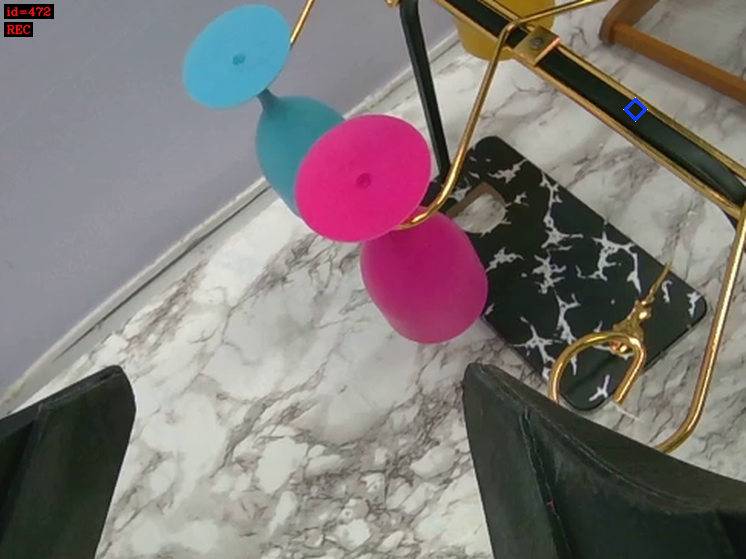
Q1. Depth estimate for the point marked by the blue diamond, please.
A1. Estimated at 28.0 cm.

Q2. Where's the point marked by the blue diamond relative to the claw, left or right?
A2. Right for the point marked by the blue diamond.

